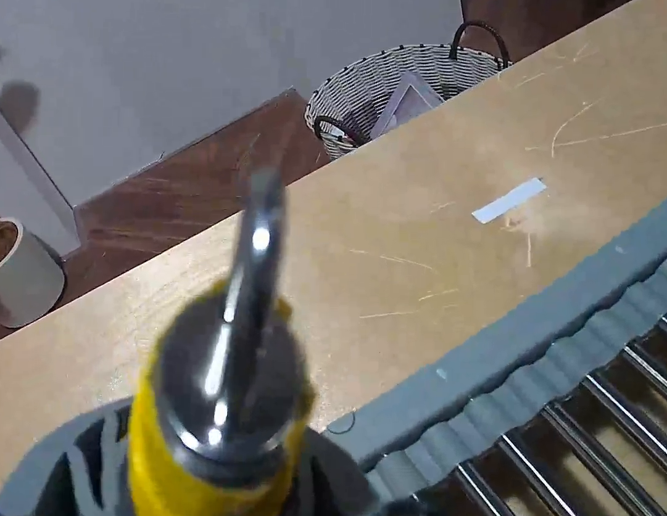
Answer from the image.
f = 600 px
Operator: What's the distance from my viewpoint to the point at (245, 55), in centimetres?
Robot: roughly 172.7 cm
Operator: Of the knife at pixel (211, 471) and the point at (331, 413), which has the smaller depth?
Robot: the knife at pixel (211, 471)
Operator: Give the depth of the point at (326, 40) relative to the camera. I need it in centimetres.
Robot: roughly 163.4 cm
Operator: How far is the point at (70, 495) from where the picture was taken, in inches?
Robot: roughly 3.4 in
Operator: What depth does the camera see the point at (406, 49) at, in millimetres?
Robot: roughly 1219 mm
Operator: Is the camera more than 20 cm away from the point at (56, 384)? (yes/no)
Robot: yes
